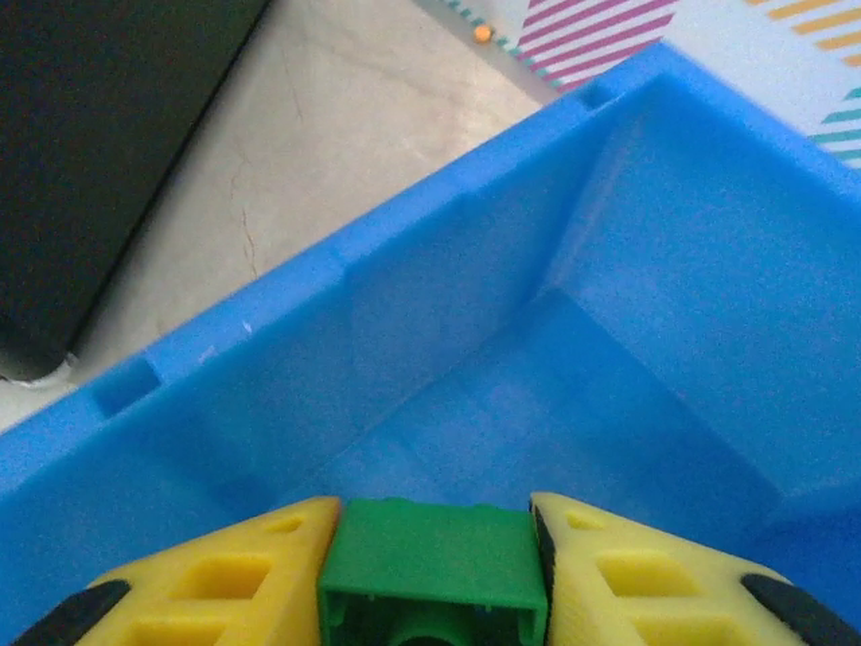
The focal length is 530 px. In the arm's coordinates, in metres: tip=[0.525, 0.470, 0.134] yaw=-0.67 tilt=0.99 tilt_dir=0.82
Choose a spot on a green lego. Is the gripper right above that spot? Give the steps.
Green lego: pixel (437, 575)
Spot straight below the gripper: (432, 524)
Error right in the picture ≈ -0.003 m
Error up in the picture ≈ -0.010 m
Picture right, in the arm's axes = (cos(yaw), sin(yaw)) = (cos(-0.67), sin(-0.67)) = (0.784, -0.621)
Picture up, in the arm's axes = (-sin(yaw), cos(yaw)) = (0.621, 0.784)
Move = error right × picture right + error up × picture up = -0.003 × (0.784, -0.621) + (-0.010) × (0.621, 0.784) = (-0.009, -0.006) m
Goal = tip + move = (0.525, 0.470) + (-0.009, -0.006) = (0.516, 0.464) m
Distance to move = √((-0.009)² + (-0.006)²) = 0.011 m
Lined up (within 0.02 m)? 0.011 < 0.02, so yes
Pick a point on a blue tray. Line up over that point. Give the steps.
Blue tray: pixel (606, 312)
Spot straight below the gripper: (432, 524)
Error right in the picture ≈ 0.086 m
Error up in the picture ≈ 0.100 m
Picture right, in the arm's axes = (cos(yaw), sin(yaw)) = (cos(-0.67), sin(-0.67)) = (0.784, -0.621)
Picture up, in the arm's axes = (-sin(yaw), cos(yaw)) = (0.621, 0.784)
Move = error right × picture right + error up × picture up = 0.086 × (0.784, -0.621) + 0.100 × (0.621, 0.784) = (0.130, 0.025) m
Goal = tip + move = (0.525, 0.470) + (0.130, 0.025) = (0.655, 0.495) m
Distance to move = √(0.130² + 0.025²) = 0.132 m
Already lined up (within 0.02 m)? 0.132 ≥ 0.02, so no
